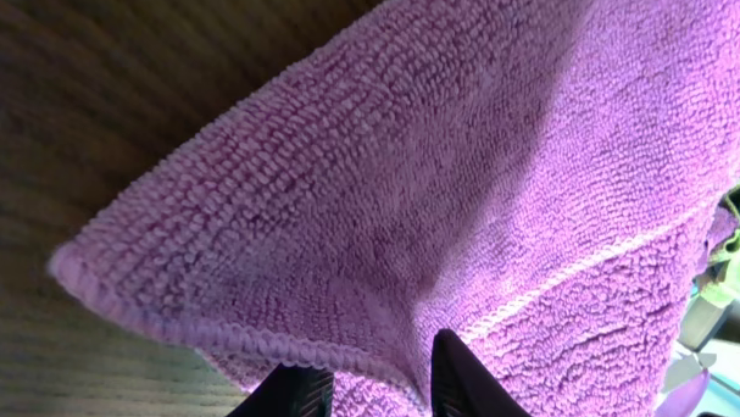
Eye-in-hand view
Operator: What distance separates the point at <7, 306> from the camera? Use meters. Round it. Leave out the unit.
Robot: 0.06
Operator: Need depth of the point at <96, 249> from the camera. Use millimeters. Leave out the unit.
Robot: 49
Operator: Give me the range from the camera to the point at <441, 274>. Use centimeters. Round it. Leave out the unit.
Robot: 10
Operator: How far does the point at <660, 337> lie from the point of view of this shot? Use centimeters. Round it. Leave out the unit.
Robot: 12
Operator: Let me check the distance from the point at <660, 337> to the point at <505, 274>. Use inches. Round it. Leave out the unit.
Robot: 2
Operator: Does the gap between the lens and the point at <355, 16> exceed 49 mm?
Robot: Yes
